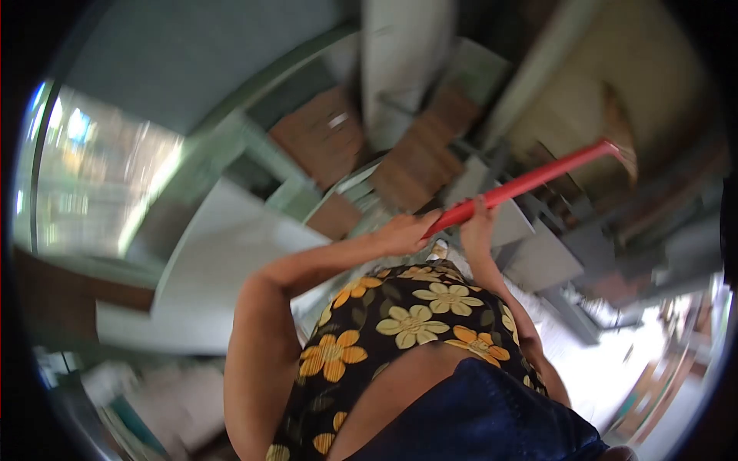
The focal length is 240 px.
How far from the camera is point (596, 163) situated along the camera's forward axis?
54.5 cm

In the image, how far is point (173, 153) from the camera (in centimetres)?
60.5

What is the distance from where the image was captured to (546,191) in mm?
820

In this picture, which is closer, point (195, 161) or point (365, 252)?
point (365, 252)

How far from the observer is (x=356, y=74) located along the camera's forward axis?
788mm

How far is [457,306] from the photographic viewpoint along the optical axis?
272mm

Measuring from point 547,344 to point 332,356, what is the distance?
64.27 inches

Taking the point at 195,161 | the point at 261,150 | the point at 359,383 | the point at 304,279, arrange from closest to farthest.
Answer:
the point at 359,383 < the point at 304,279 < the point at 195,161 < the point at 261,150

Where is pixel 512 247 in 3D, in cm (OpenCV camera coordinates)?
(64.7, 7.6, 100.4)

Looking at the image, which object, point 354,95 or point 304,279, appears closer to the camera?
point 304,279

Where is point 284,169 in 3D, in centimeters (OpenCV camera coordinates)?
(-43.9, -29.6, 104.5)

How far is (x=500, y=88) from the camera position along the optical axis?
2.295 feet

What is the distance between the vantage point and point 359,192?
1.234m

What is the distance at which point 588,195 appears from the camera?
0.643 meters

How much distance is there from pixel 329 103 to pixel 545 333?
1.741 metres

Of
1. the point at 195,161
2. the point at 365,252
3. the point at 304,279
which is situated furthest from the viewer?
the point at 195,161

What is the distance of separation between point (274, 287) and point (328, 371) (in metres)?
0.174

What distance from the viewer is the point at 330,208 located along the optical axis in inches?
44.12

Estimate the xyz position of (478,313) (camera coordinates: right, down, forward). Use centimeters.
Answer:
(12.5, 10.0, 26.1)

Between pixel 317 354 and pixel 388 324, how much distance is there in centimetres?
8.2

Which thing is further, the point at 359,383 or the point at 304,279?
the point at 304,279

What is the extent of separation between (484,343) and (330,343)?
0.164 meters

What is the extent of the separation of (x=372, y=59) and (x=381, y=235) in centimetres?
73.7
